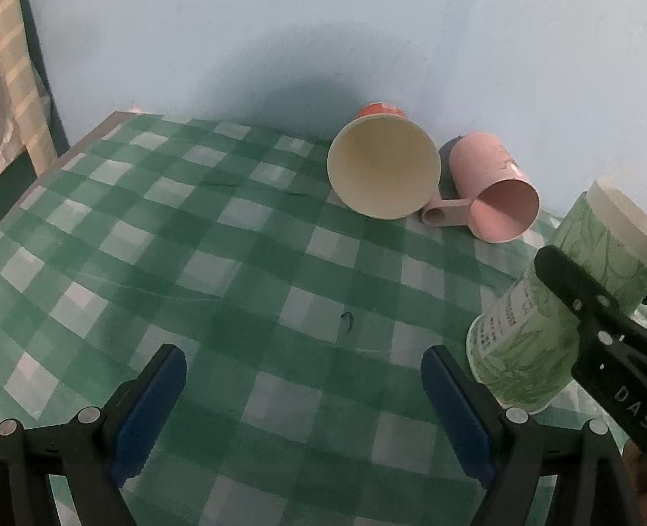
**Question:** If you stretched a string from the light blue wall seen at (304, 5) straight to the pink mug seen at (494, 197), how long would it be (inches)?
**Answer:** 10.4

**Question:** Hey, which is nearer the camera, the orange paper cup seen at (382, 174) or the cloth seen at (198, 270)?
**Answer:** cloth

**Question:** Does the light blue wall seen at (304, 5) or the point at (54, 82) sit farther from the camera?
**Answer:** point at (54, 82)

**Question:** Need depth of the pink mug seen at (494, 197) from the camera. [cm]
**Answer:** 28.8

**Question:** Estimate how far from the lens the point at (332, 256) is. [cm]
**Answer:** 23.6

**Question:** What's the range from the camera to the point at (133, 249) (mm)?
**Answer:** 202

